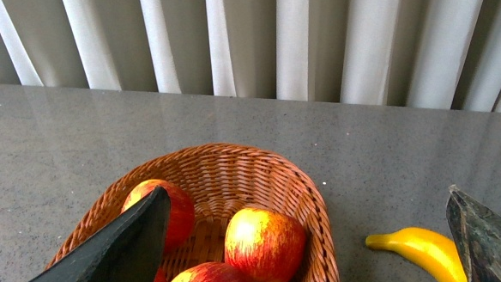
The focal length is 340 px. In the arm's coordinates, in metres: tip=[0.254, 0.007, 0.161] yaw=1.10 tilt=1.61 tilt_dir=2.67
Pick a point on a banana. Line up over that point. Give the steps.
Banana: pixel (424, 247)
Spot straight below the gripper: below the image
Error right in the image: about 0.151 m
Error up in the image: about 0.172 m
Image right, in the arm's axes = (cos(yaw), sin(yaw)) = (cos(1.10), sin(1.10)) = (0.454, 0.891)
Image up, in the arm's axes = (-sin(yaw), cos(yaw)) = (-0.891, 0.454)
Move = error right * image right + error up * image up = 0.151 * (0.454, 0.891) + 0.172 * (-0.891, 0.454) = (-0.085, 0.213) m
Target = tip + move = (0.254, 0.007) + (-0.085, 0.213) = (0.169, 0.220) m
Length of the move = sqrt((-0.085)^2 + 0.213^2) = 0.229 m
Lined up to begin with (within 0.02 m)? 0.229 >= 0.02, so no
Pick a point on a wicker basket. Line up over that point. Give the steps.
Wicker basket: pixel (227, 177)
Spot straight below the gripper: below the image
Error right in the image: about -0.061 m
Error up in the image: about 0.271 m
Image right, in the arm's axes = (cos(yaw), sin(yaw)) = (cos(1.10), sin(1.10)) = (0.454, 0.891)
Image up, in the arm's axes = (-sin(yaw), cos(yaw)) = (-0.891, 0.454)
Move = error right * image right + error up * image up = -0.061 * (0.454, 0.891) + 0.271 * (-0.891, 0.454) = (-0.269, 0.069) m
Target = tip + move = (0.254, 0.007) + (-0.269, 0.069) = (-0.015, 0.076) m
Length of the move = sqrt((-0.269)^2 + 0.069^2) = 0.278 m
Lined up to begin with (within 0.02 m)? 0.278 >= 0.02, so no
